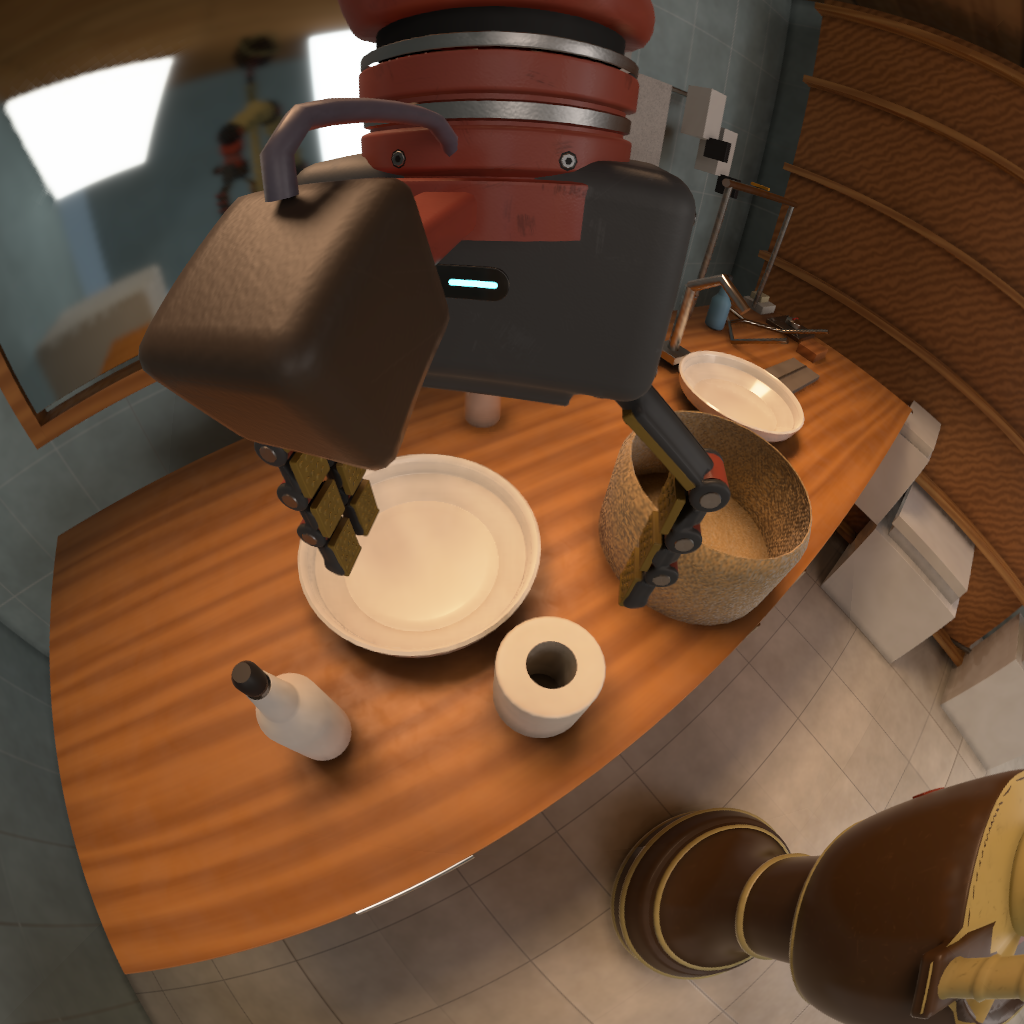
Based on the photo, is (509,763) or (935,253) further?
(935,253)

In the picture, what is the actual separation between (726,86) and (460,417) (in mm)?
2055

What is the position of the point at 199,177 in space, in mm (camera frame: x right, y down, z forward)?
(-506, -542, 429)

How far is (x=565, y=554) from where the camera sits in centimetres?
58.1

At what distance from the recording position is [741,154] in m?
1.462

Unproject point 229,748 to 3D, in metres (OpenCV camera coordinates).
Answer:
(-0.320, 0.268, 0.372)

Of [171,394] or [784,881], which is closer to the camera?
[784,881]

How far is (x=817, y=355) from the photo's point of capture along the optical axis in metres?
1.072

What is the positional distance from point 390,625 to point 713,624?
0.403 m

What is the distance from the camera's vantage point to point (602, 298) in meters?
0.082

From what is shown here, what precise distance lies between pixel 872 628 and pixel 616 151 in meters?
2.120

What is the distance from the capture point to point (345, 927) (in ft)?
2.501

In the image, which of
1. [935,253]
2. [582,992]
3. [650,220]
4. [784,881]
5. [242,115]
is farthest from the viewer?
[935,253]

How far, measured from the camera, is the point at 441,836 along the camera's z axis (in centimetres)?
34.7

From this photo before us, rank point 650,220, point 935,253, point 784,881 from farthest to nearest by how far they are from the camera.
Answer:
point 935,253 → point 784,881 → point 650,220

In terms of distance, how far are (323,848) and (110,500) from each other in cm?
135.4

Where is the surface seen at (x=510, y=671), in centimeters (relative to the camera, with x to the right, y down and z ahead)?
(-0.1, 14.4, 37.8)

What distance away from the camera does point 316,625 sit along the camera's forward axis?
48.7cm

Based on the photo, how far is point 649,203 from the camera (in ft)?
0.214

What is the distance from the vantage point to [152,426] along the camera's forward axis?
0.976 metres

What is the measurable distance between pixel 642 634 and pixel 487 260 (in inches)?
19.79

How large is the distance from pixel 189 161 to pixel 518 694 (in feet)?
2.916

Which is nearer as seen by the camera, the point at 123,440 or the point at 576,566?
the point at 576,566
